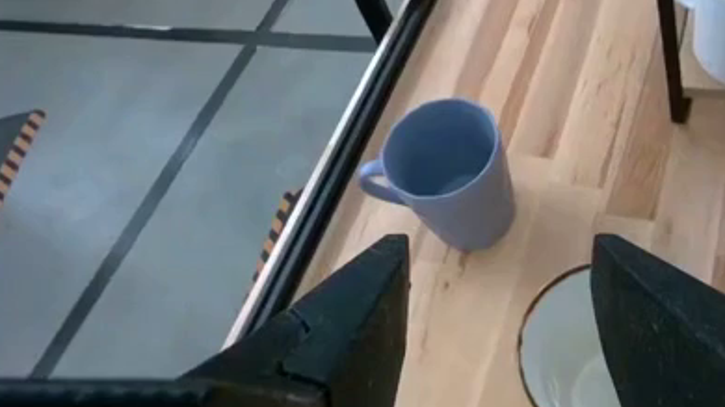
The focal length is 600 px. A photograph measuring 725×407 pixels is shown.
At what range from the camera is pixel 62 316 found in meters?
1.976

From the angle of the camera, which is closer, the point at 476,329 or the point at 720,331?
the point at 720,331

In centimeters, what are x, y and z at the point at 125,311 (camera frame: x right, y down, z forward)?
(-66.9, 30.5, 187.5)

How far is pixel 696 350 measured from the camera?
0.067 m

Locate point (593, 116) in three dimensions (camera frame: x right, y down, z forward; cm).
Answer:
(20.2, -7.6, 49.9)

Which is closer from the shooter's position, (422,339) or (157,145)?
(422,339)

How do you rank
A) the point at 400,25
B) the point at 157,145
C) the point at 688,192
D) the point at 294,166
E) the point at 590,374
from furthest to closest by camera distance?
1. the point at 157,145
2. the point at 294,166
3. the point at 400,25
4. the point at 688,192
5. the point at 590,374

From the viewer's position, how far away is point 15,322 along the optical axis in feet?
6.723

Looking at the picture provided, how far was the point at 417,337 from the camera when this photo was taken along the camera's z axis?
46.8cm

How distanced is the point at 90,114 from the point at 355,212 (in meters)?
2.231

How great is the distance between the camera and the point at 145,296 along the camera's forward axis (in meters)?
1.869

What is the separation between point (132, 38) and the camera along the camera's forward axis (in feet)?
8.782

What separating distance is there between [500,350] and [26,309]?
199.1cm

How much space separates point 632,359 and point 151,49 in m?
2.725

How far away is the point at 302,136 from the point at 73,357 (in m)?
0.895

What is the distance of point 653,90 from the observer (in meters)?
0.486

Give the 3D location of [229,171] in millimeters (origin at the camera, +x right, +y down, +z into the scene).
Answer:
(-411, -104, 1988)

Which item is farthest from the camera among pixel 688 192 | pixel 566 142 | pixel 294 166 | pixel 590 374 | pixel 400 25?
pixel 294 166

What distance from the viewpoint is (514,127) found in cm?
53.1

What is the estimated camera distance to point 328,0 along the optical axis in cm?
227.0

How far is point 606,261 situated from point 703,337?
1.17 inches

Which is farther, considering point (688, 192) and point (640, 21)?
point (640, 21)

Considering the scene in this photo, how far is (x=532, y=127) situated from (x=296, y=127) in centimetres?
150.0
